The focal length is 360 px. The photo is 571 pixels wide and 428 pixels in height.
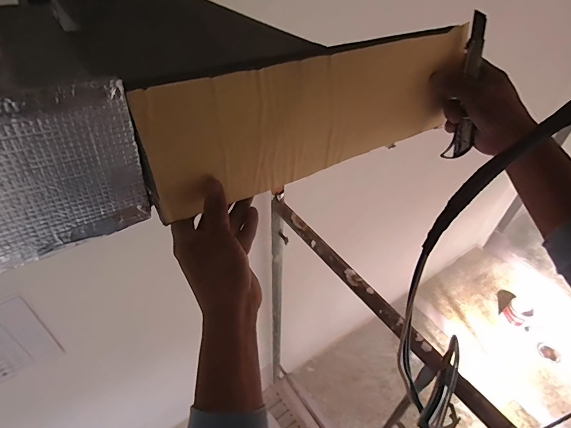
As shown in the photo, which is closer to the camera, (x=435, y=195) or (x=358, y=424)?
(x=435, y=195)

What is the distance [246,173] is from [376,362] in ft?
7.223

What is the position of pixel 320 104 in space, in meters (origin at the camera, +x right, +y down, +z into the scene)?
(0.038, -0.119, 0.385)

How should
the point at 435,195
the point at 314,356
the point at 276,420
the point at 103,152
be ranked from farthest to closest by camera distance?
the point at 314,356 > the point at 276,420 > the point at 435,195 > the point at 103,152

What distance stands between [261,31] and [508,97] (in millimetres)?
307

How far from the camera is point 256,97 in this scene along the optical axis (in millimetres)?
336

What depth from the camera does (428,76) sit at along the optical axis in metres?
0.450

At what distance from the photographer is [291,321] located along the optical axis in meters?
2.287

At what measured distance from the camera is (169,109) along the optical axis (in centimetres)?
29.7

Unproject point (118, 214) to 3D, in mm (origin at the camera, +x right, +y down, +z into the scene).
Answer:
(-153, 1, 327)

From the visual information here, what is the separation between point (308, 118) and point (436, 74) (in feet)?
0.626

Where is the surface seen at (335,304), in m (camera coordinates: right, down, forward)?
(0.331, 0.592, 2.338)

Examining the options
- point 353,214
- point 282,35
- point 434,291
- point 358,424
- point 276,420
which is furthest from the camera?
point 434,291

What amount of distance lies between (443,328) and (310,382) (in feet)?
3.409

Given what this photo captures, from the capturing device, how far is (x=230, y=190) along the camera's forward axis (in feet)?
1.221

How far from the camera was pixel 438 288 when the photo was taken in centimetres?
259.1

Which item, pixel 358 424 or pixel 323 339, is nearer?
pixel 358 424

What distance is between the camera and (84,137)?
0.898ft

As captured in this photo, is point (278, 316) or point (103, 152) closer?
point (103, 152)

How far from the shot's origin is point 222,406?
0.999 ft

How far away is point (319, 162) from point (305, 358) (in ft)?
6.800

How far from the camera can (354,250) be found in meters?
1.520

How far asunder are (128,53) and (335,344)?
2.234 meters
